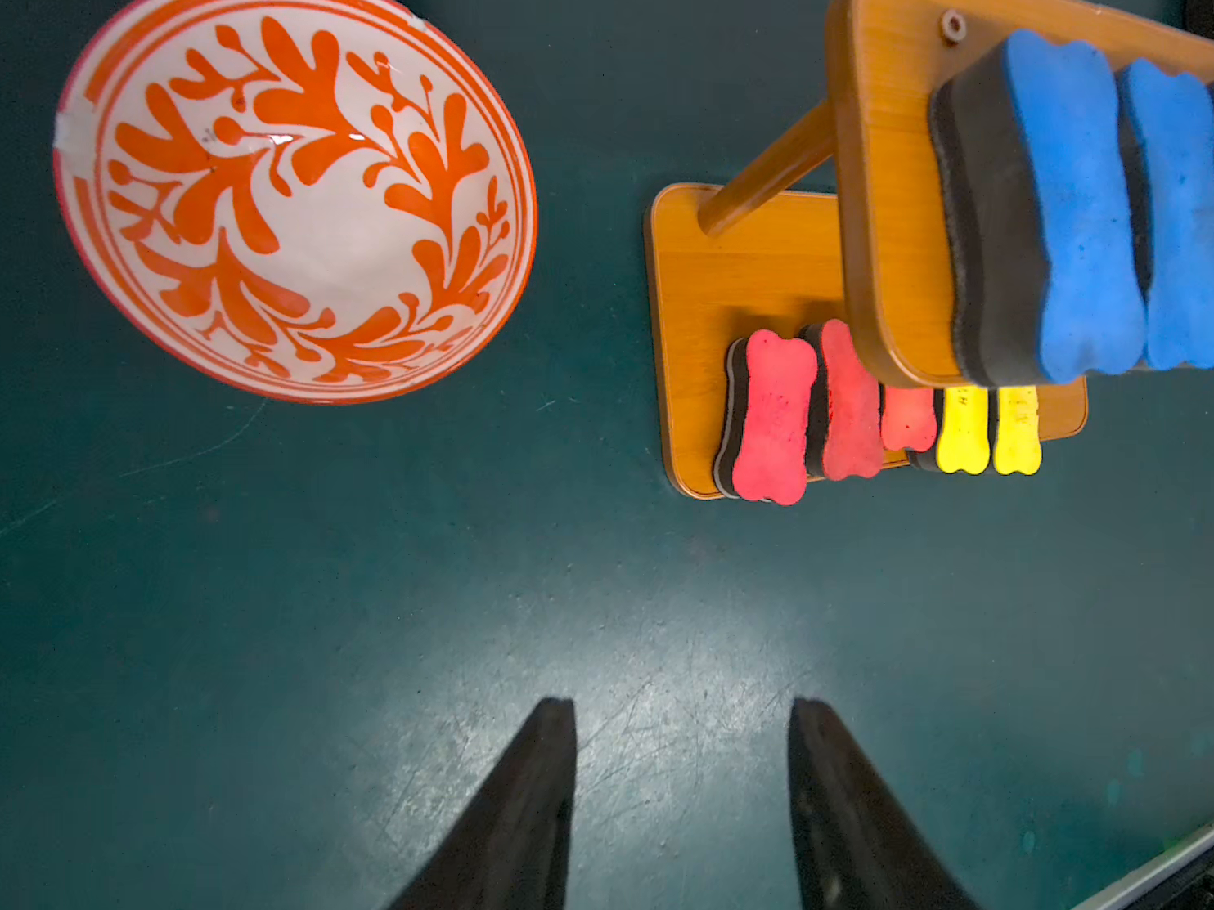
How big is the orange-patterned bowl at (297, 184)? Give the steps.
Real size: about 11.2 cm
Edges: (177, 357), (412, 15)
Apparent size = sqrt((412 - 177)^2 + (357 - 15)^2) = 415 px
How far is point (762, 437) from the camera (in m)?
0.24
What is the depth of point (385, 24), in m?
0.17
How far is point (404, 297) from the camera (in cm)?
19.8
